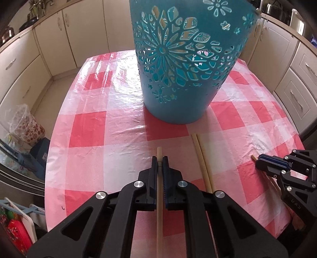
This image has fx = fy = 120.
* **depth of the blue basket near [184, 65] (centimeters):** 8.5
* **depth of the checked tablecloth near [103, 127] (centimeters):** 15.4
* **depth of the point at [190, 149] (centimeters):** 14.4
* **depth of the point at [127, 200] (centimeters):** 6.3
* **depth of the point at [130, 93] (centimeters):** 19.1
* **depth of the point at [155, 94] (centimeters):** 13.2
